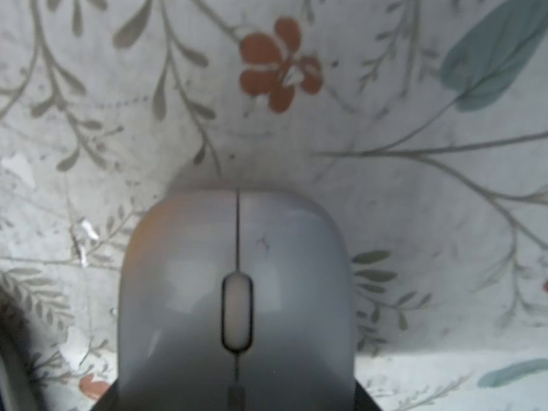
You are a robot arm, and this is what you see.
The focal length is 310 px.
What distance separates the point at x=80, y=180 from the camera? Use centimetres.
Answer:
Close to 7.4 centimetres.
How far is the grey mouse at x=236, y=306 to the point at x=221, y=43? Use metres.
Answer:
That's roughly 0.053 metres.
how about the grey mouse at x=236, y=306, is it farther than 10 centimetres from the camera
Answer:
No
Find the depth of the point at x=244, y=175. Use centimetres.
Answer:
The point at x=244, y=175 sits about 8.0 centimetres away.
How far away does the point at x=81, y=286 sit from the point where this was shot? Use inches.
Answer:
Close to 3.4 inches.
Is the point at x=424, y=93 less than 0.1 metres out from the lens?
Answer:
Yes
